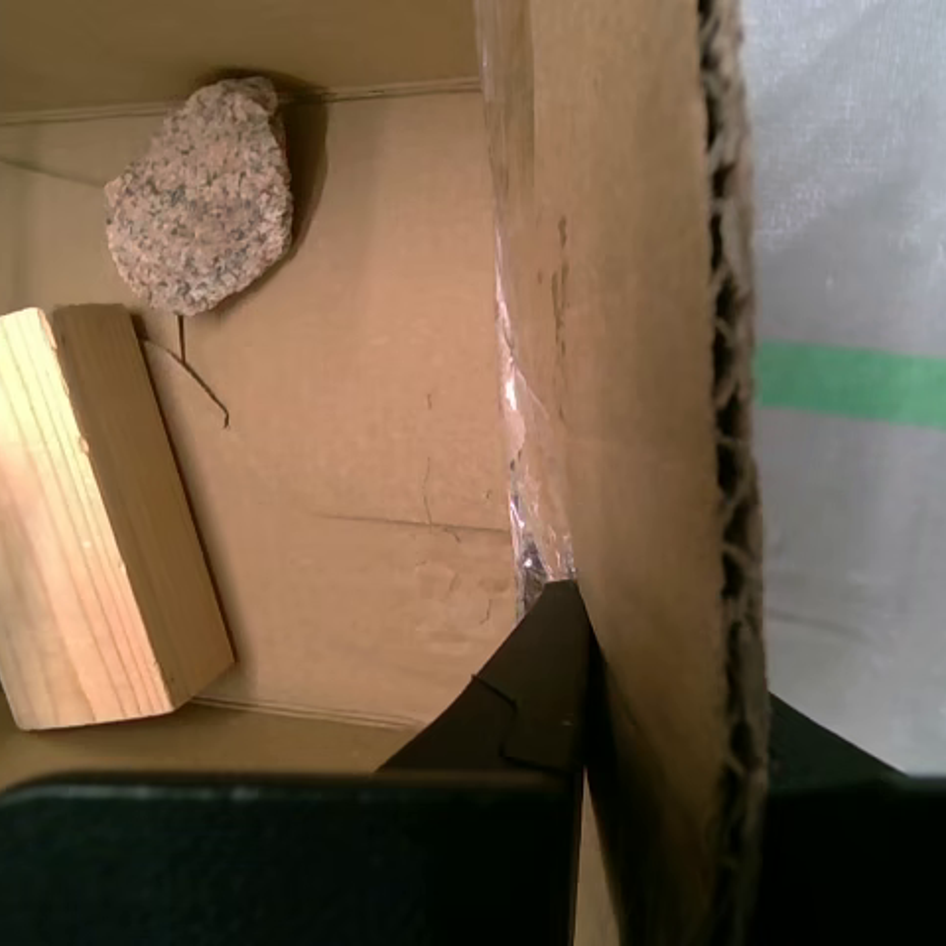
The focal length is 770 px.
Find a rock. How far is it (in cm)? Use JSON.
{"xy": [200, 192], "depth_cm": 20.8}
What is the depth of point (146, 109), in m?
0.228
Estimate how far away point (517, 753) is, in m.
0.061
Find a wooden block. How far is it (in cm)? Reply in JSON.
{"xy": [60, 513], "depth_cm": 21.5}
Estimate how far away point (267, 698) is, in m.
0.253
